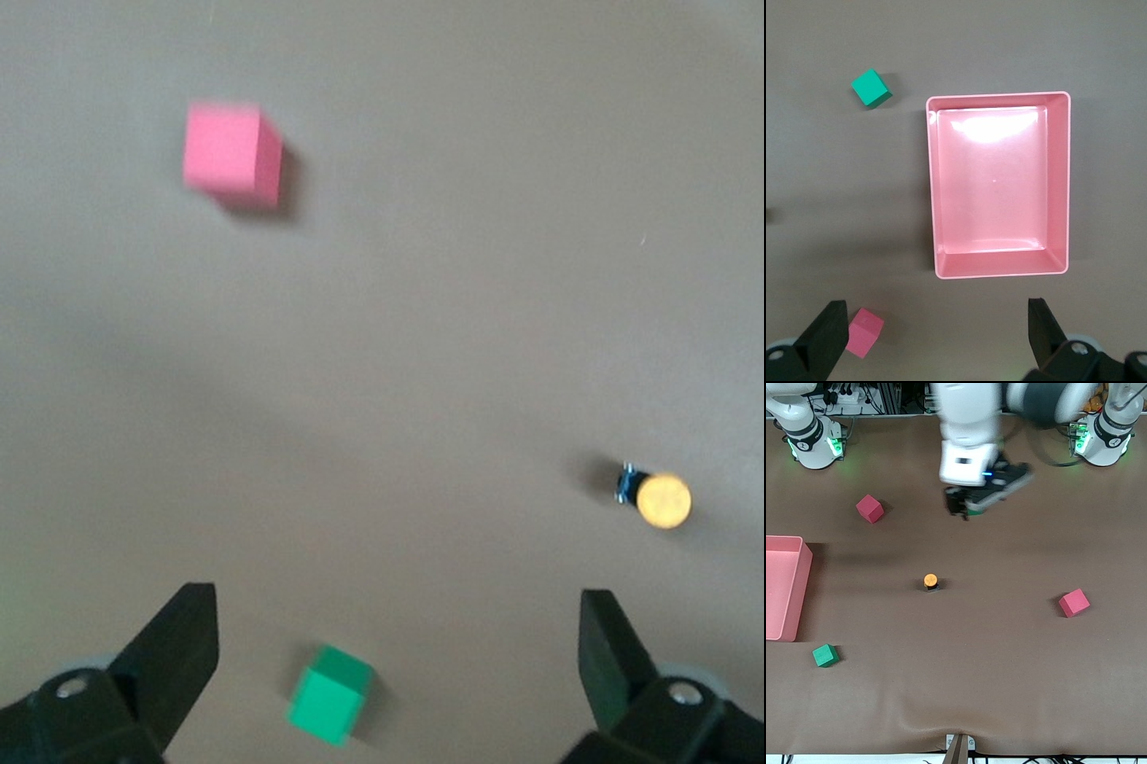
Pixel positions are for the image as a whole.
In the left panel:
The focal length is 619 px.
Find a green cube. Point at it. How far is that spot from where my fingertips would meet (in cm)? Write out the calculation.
Where the fingertips would meet: pixel (399, 621), depth ≈ 16.4 cm
Green cube: pixel (330, 695), depth ≈ 49.8 cm
Ahead = object depth - fingertip depth = 49.8 - 16.4 = 33.4 cm
Right of the fingertips ≈ -7.7 cm
Down from the fingertips ≈ 18.6 cm
Distance = √(ahead² + right² + down²) = √(33.4² + (-7.7)² + 18.6²) = 39.0 cm
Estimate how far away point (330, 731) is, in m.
0.497
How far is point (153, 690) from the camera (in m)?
0.118
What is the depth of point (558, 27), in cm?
52.5
